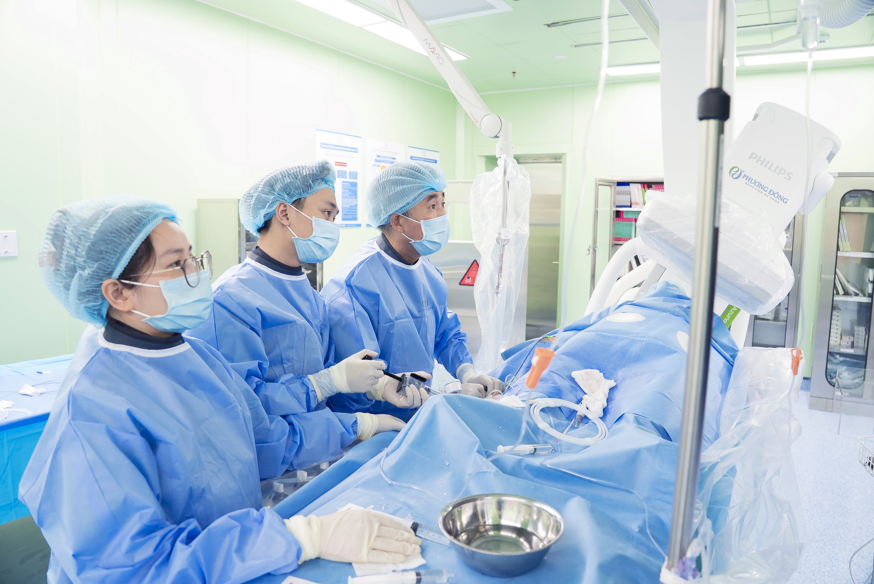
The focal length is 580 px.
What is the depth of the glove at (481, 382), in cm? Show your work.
Opposite edges: (461, 369), (502, 389)
Actual size ≈ 13.6 cm
Size in the image = √((502 - 461)² + (389 - 369)²) = 46 px
Distance = focal length × actual size / size in the image = 580 × 13.6 / 46 = 171.5 cm
